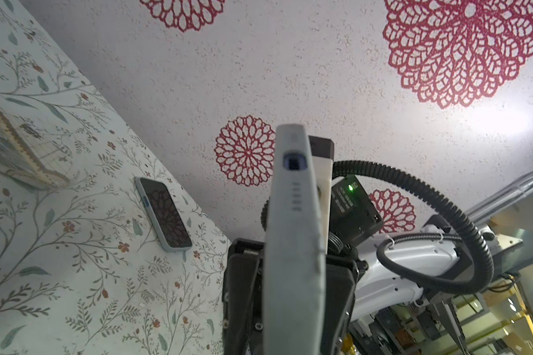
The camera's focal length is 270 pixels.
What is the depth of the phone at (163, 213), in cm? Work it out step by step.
Actual size ≈ 14.6 cm
Opposite edges: (147, 178), (180, 250)
Size in the image = √((180 − 147)² + (250 − 178)²) = 79 px
Distance = focal length × actual size ÷ size in the image = 270 × 14.6 ÷ 79 = 49.9 cm
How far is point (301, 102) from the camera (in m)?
0.647
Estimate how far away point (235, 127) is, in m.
0.663
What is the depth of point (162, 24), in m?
0.574
